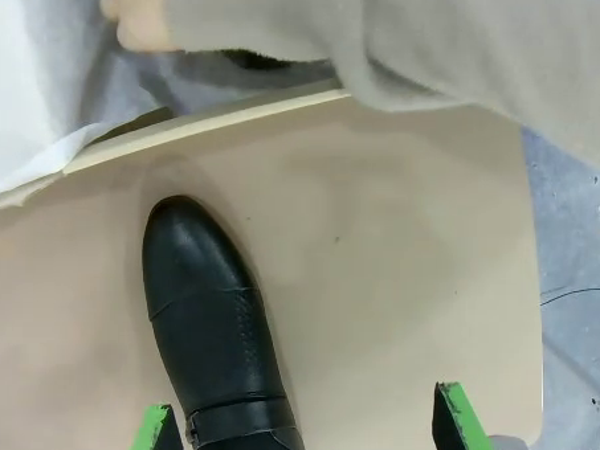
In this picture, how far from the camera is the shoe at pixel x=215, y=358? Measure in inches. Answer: 12.1 in.
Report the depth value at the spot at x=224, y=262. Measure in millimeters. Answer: Approximately 318 mm.
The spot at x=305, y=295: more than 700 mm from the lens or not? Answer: no
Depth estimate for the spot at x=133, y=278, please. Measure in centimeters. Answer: 35.6 cm or so.
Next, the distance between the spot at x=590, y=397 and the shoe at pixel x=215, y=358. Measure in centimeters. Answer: The distance is about 66.1 cm.
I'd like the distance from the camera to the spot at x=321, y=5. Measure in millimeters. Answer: It's 160 mm away.
